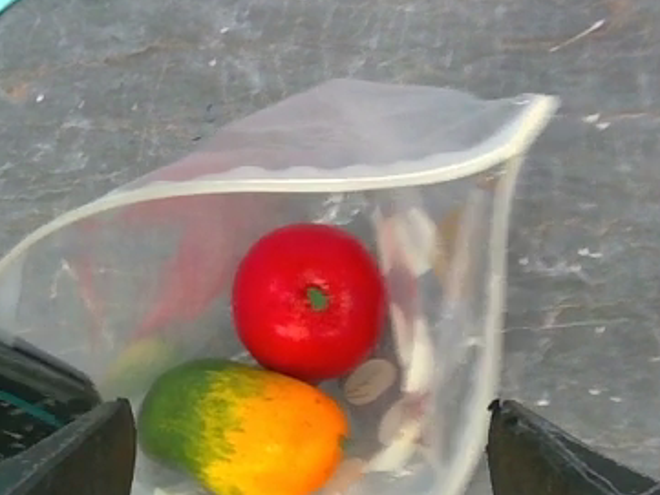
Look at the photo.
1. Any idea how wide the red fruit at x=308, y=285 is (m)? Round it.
Measured across, the red fruit at x=308, y=285 comes to 0.07 metres.
